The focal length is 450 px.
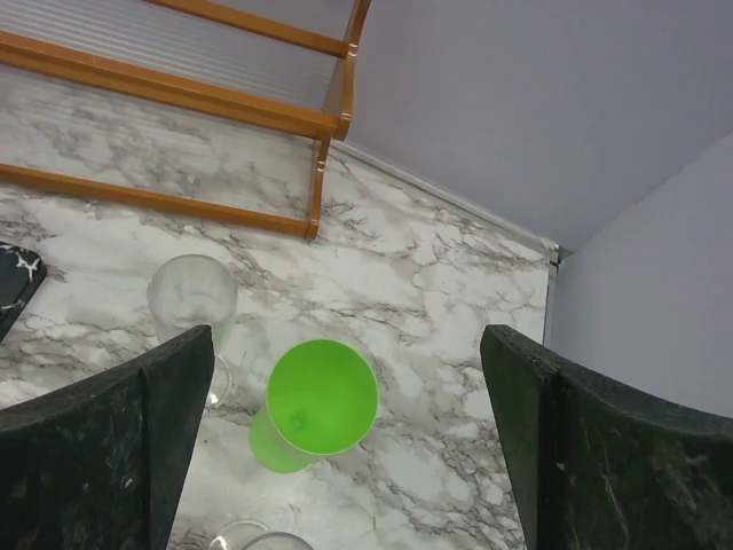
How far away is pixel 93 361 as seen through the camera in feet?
1.423

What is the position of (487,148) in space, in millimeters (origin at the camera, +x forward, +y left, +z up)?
(626, -165, 179)

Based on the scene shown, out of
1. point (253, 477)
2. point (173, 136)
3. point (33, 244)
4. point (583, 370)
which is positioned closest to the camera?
point (583, 370)

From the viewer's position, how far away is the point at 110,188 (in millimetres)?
493

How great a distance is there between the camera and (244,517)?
413mm

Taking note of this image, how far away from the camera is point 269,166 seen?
2.001ft

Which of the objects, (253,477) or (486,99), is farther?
(486,99)

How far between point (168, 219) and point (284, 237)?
0.447 ft

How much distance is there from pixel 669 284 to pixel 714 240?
65mm

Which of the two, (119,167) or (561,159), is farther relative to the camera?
(561,159)

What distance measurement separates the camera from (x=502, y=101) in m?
0.565

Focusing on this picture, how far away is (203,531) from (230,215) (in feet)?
1.074

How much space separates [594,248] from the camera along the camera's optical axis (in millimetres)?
683

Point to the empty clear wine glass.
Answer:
(191, 300)

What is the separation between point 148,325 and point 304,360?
21.2 cm

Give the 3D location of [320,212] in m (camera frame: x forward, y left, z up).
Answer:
(0.551, 0.059, 0.079)

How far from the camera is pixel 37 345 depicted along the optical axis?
1.394 feet

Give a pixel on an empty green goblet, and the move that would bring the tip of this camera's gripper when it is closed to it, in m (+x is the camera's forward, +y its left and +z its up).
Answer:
(323, 395), offset (0.239, 0.032, -0.084)

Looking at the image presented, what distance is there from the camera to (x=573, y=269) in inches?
27.96
